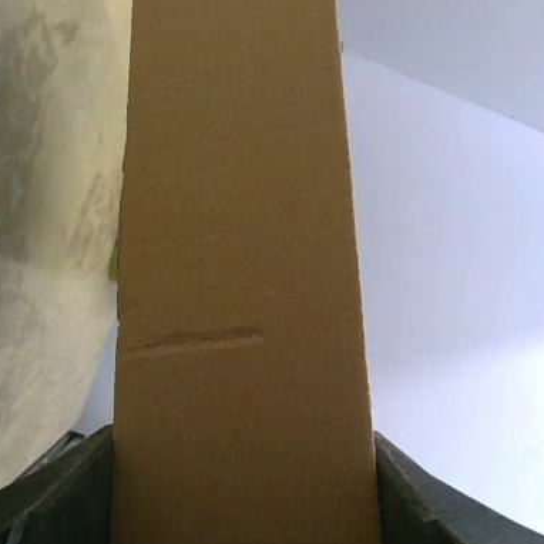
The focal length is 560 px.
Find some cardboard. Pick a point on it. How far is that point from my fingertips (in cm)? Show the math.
Where the fingertips would meet: pixel (241, 434), depth ≈ 14.8 cm
Cardboard: pixel (245, 486), depth ≈ 11.4 cm
Forward = object depth - fingertip depth = 11.4 - 14.8 = -3.4 cm
Right of the fingertips ≈ 0.3 cm
Down from the fingertips ≈ 0.5 cm
Straight-line distance = √(forward² + right² + down²) = √((-3.4)² + 0.3² + 0.5²) = 3.4 cm
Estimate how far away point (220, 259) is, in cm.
12.7
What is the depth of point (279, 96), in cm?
13.7
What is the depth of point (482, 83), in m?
0.871
